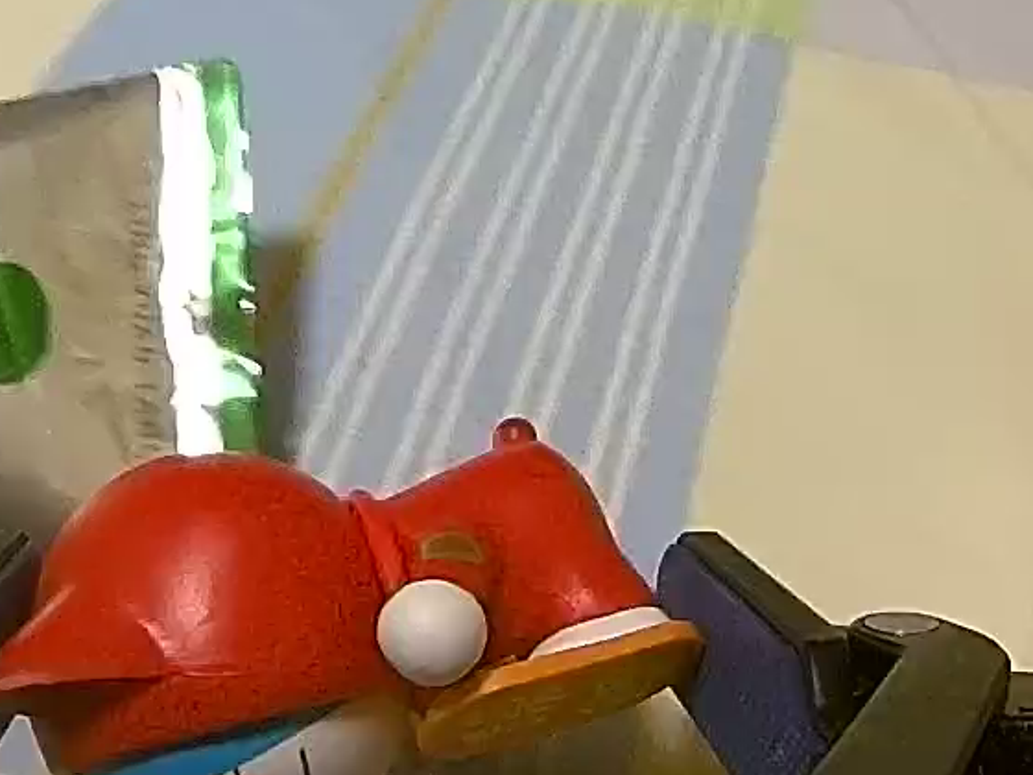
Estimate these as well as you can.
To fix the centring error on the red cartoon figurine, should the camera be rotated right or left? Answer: left
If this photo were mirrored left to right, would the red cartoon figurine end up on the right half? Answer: yes
